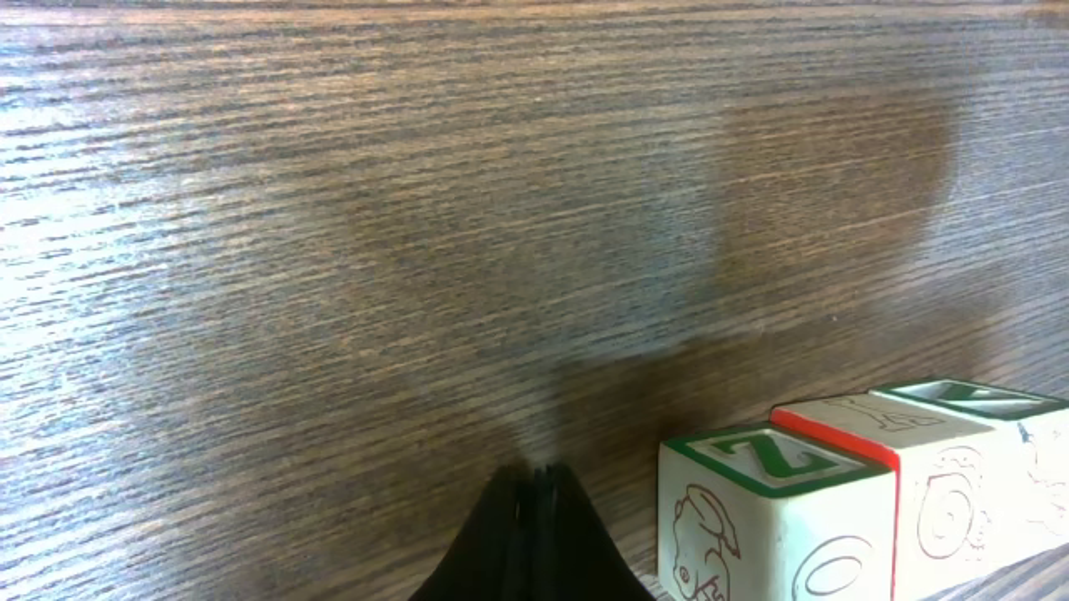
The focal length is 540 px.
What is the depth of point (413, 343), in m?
0.091
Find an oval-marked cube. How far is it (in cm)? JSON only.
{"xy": [774, 501], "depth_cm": 8.4}
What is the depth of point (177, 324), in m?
0.078
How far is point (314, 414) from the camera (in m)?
0.086
